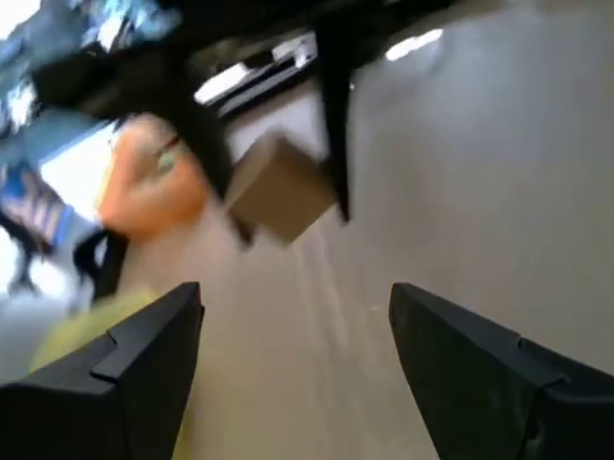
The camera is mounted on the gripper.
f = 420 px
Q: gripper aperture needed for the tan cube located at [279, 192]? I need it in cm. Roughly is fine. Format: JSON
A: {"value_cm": 4}
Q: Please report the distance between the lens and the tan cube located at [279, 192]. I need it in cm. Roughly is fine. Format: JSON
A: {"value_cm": 16}
